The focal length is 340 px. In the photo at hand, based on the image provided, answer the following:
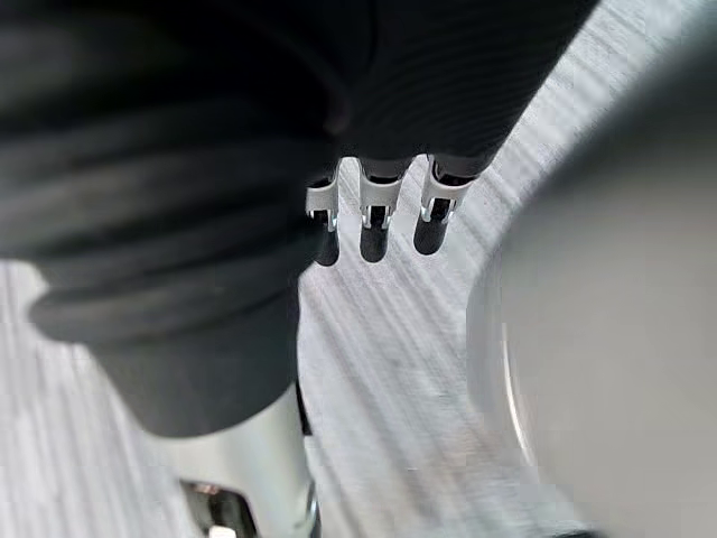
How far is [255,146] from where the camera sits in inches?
1.91

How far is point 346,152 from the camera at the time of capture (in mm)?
80

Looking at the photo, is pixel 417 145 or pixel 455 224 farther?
pixel 455 224

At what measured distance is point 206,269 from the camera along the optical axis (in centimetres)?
4.7

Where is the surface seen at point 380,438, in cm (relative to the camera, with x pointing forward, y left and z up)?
(51.6, -4.5, -23.7)

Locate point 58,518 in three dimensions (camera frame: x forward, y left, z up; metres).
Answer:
(0.709, 0.626, -0.504)

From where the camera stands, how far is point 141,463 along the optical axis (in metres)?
0.656

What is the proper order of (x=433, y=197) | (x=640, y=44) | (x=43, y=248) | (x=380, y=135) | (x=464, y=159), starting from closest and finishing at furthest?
(x=43, y=248) → (x=380, y=135) → (x=464, y=159) → (x=433, y=197) → (x=640, y=44)

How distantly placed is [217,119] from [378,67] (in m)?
0.030

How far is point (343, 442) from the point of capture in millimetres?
534

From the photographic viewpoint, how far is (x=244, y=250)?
1.98 inches

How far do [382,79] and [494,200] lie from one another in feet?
1.766

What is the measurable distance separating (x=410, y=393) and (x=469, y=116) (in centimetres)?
49.3

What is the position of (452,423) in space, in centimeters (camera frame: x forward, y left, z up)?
(48.7, -14.5, -20.1)

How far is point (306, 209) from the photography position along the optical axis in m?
0.062

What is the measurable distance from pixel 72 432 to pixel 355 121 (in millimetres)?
973

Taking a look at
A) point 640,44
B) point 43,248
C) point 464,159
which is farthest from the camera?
point 640,44

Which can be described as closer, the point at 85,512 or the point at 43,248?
the point at 43,248

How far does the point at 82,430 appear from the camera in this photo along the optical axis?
72.6 cm

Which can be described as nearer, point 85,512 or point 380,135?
point 380,135

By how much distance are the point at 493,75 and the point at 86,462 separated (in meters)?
0.962

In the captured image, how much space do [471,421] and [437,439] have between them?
0.179 feet

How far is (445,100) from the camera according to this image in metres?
0.066
